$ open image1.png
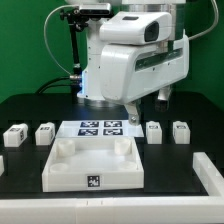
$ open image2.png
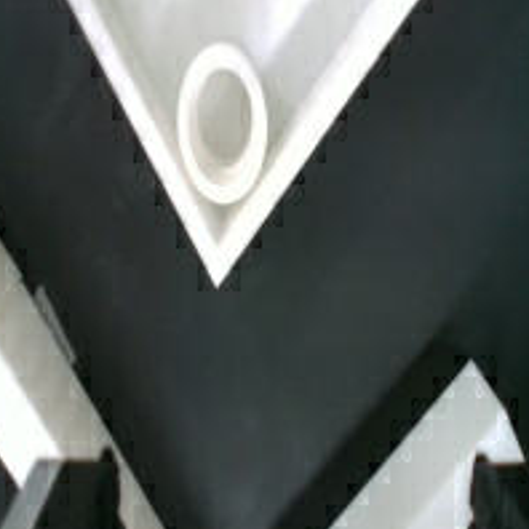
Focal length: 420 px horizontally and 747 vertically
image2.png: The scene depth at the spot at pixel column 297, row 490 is 21.3 centimeters.
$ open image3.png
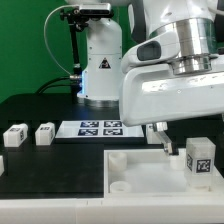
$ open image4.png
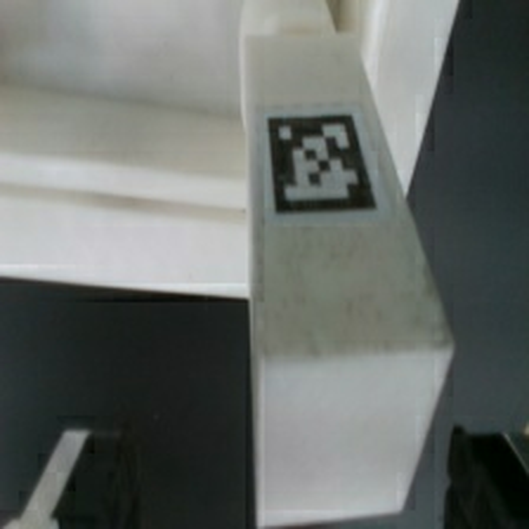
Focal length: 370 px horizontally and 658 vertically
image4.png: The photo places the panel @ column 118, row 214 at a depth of 13.4 centimeters.
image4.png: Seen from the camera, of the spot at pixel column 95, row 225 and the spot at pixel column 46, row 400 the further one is the spot at pixel column 46, row 400.
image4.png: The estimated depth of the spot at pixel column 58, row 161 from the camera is 12.6 centimeters.
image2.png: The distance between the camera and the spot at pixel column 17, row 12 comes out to 17.2 centimeters.
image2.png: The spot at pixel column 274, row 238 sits 19.2 centimeters from the camera.
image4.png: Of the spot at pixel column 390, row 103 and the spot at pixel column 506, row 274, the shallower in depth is the spot at pixel column 390, row 103.
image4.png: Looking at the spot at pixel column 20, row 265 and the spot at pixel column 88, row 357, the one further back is the spot at pixel column 88, row 357.
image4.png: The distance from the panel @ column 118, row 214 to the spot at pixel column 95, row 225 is 0.9 centimeters.
